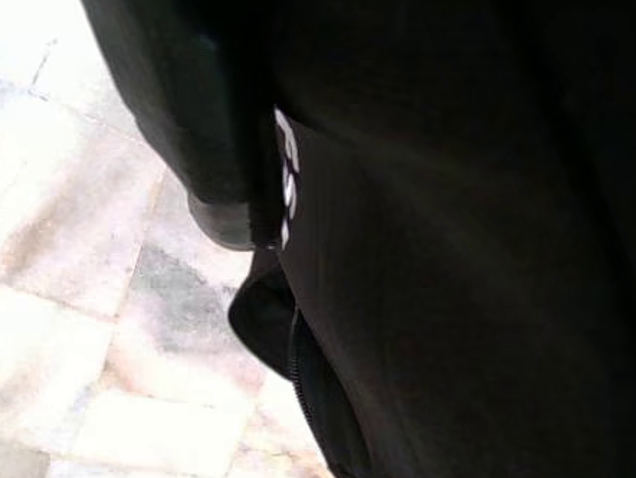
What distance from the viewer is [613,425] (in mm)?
77

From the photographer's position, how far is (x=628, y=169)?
0.075 meters

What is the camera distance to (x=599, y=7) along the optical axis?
74 millimetres

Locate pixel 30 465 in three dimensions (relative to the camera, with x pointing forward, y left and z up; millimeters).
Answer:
(933, 482, -380)

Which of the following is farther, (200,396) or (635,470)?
(200,396)

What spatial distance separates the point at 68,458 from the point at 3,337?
0.241m

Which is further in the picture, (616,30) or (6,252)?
(6,252)

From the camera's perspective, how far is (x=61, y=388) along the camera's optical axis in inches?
35.39

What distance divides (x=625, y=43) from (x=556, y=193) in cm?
2.1

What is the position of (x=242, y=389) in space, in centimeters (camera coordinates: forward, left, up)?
(94.3, 12.7, -25.3)

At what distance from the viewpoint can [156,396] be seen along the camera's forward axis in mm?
926

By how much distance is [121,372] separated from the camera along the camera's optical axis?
905 mm

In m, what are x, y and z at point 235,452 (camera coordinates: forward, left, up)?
(0.982, 0.146, -0.377)

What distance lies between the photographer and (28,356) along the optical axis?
0.875 m

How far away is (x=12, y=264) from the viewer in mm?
829

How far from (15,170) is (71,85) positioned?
0.469ft

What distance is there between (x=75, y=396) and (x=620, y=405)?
0.964 m

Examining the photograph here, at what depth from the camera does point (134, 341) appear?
892 mm

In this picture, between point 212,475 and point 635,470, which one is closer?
point 635,470

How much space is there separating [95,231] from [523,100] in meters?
0.830
